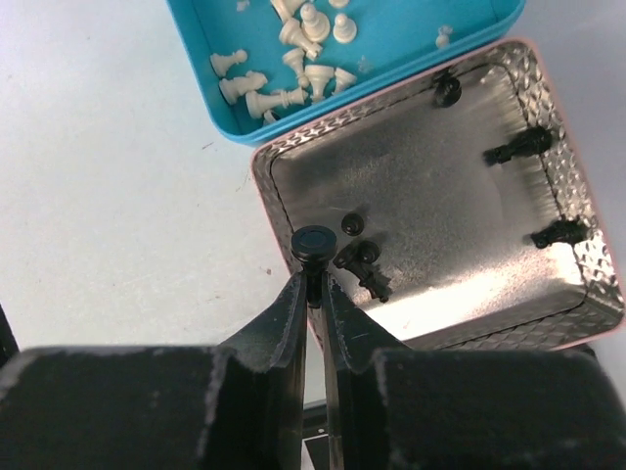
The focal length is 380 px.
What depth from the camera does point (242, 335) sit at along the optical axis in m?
0.086

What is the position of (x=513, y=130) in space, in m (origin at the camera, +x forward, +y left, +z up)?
(0.245, -0.126, 0.069)

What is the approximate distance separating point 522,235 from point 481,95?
0.095m

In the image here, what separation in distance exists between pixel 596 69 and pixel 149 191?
1.044ft

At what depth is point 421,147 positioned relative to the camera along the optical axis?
0.256 m

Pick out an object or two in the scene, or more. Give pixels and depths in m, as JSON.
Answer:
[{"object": "pink tray", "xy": [587, 315], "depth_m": 0.229}]

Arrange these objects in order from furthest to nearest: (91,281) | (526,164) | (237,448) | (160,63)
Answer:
(91,281) > (160,63) > (526,164) > (237,448)

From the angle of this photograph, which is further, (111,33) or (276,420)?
(111,33)

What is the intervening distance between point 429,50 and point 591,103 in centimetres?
10.6

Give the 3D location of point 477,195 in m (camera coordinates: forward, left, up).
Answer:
(0.254, -0.107, 0.028)

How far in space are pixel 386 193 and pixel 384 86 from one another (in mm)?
75

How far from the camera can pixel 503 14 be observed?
0.226m

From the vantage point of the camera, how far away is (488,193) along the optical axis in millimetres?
253

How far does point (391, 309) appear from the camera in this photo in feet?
0.891

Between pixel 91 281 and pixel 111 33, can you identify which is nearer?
pixel 111 33

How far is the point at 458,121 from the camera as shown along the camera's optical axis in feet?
0.821

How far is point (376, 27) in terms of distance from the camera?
0.252 meters

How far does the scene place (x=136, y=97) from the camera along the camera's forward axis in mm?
291
